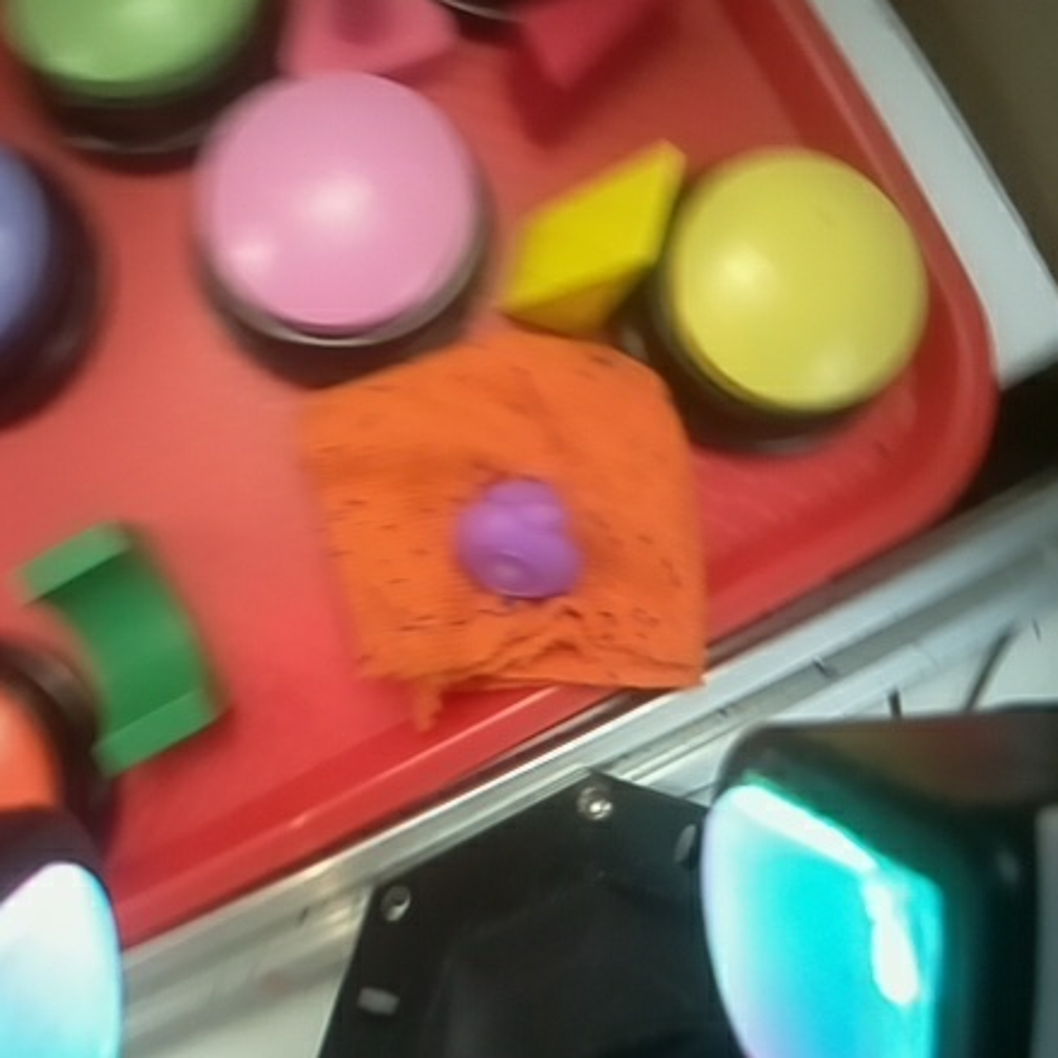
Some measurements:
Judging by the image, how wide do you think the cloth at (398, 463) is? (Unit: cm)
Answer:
9.8 centimetres
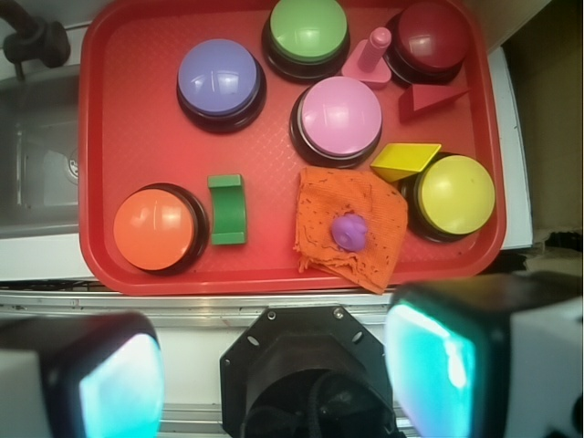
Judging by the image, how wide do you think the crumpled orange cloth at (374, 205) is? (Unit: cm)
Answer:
10.0 centimetres
